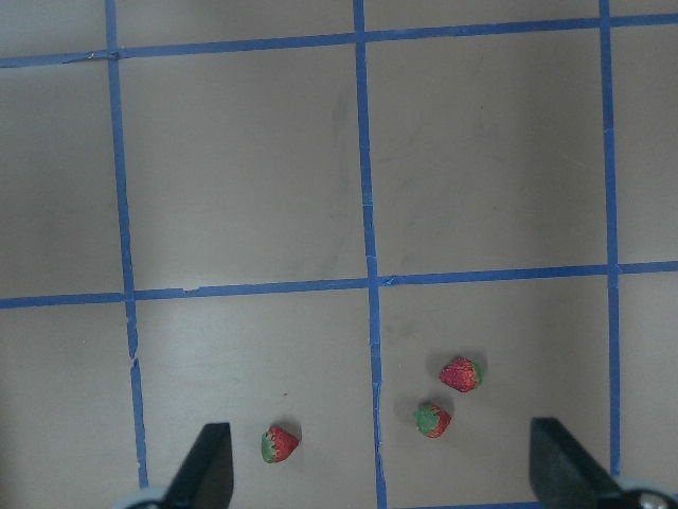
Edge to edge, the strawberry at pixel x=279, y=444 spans 3.2cm.
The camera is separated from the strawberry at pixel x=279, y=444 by 47.4cm.
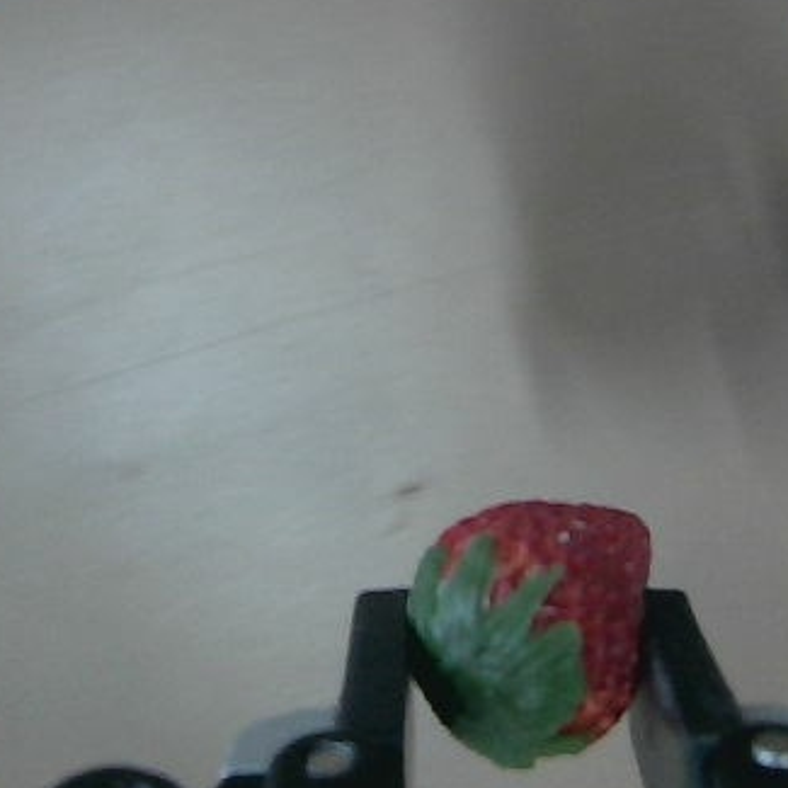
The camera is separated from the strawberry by 13.7cm.
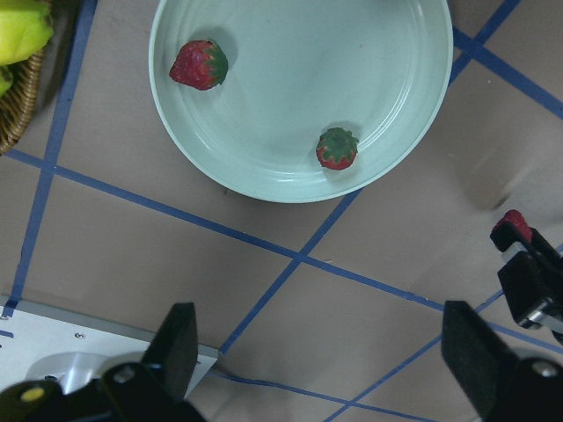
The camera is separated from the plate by 28.5cm.
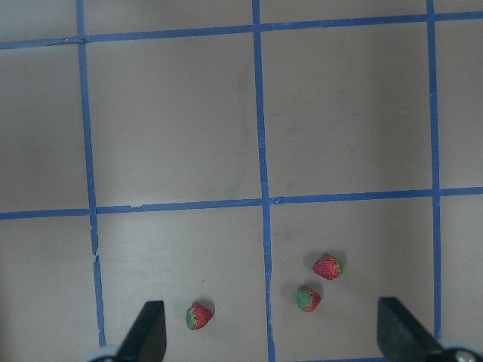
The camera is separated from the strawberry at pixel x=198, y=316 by 47.6cm.
